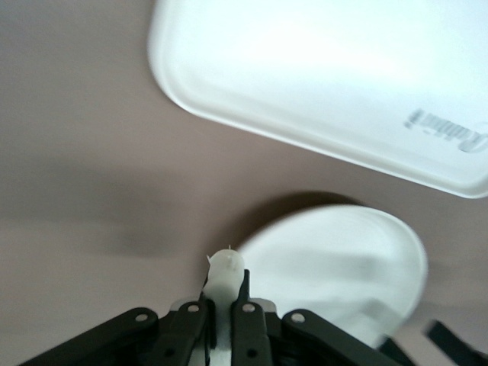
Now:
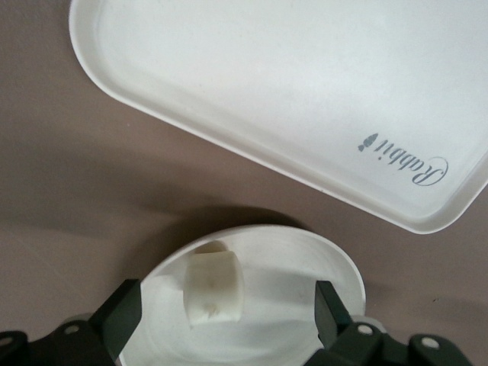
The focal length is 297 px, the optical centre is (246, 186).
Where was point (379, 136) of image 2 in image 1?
[422, 111]
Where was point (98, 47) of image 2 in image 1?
[176, 72]
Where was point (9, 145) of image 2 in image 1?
[111, 164]
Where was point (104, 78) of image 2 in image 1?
[182, 97]
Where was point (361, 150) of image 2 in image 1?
[407, 126]
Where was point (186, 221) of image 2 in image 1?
[256, 210]
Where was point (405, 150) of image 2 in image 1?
[448, 120]
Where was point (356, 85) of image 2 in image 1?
[399, 67]
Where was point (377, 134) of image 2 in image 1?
[420, 109]
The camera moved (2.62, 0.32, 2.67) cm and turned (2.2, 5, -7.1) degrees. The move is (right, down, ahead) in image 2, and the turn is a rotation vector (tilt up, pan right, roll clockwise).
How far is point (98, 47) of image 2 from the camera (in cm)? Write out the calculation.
Same point in image 1: (176, 72)
Lens distortion: small
Corrected for the turn = (176, 72) rotated by (-2.2, -5, 7.1) degrees = (164, 73)
Shift in x = 164 - 98 = 66 px
Pixels from centre = 164 - 246 = -82 px
Depth = (focal length × move right - pixels from centre × move ahead) / shift = (297 × 2.62 - (-82) × 2.67) / 66 = (778.14 - (-218.94)) / 66 = 997.08 / 66 = 15.1 cm
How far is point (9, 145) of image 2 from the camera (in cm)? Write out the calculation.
Same point in image 1: (111, 164)
Lens distortion: small
Corrected for the turn = (111, 164) rotated by (-2.2, -5, 7.1) degrees = (82, 156)
Shift in x = 82 - 9 = 73 px
Pixels from centre = 82 - 246 = -164 px
Depth = (focal length × move right - pixels from centre × move ahead) / shift = (297 × 2.62 - (-164) × 2.67) / 73 = (778.14 - (-437.88)) / 73 = 1216.02 / 73 = 16.7 cm
